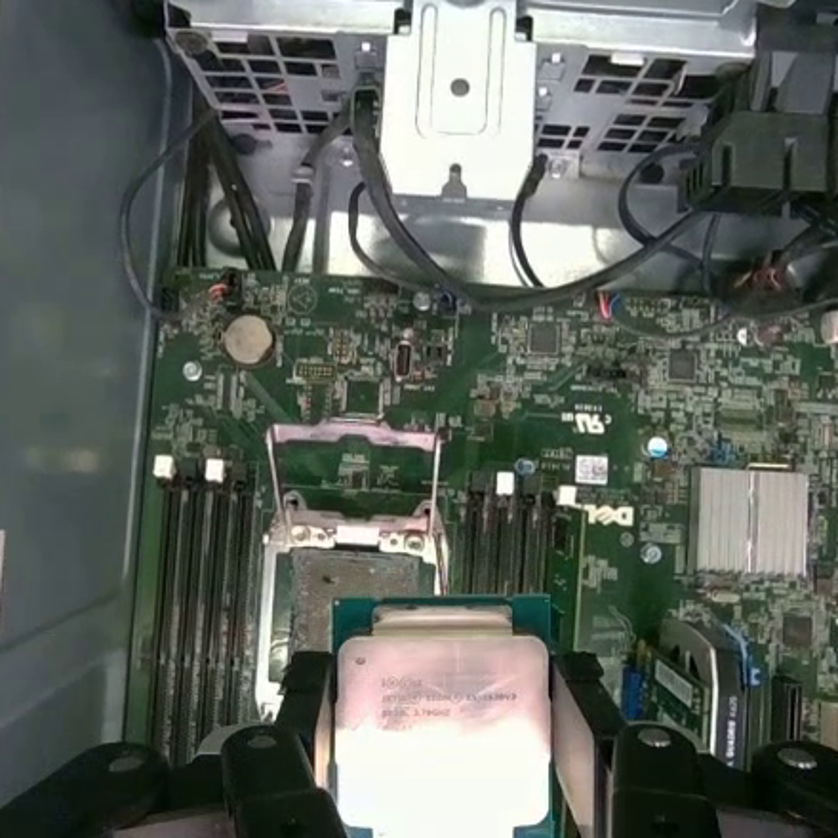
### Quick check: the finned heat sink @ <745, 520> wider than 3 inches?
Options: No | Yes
No

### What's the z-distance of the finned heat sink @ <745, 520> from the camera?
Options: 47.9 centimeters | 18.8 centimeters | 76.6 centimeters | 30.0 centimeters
30.0 centimeters

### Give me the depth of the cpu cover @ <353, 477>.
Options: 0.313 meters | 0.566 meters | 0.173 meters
0.313 meters

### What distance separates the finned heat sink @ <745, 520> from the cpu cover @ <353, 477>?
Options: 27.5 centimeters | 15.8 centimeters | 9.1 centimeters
15.8 centimeters

